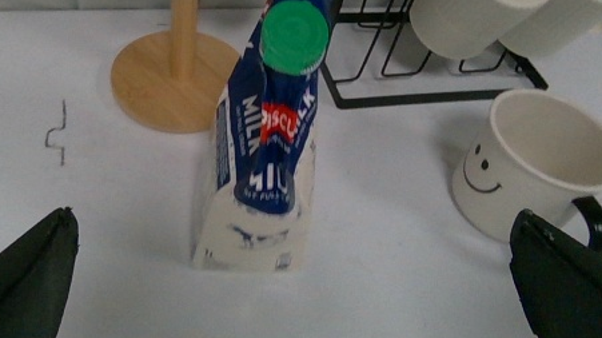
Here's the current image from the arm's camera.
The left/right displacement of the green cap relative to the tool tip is 0.018 m to the right.
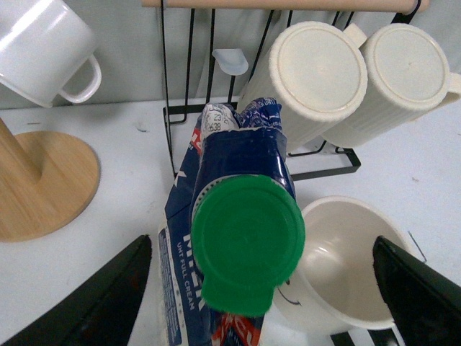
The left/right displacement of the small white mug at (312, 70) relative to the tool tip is 0.047 m to the right.
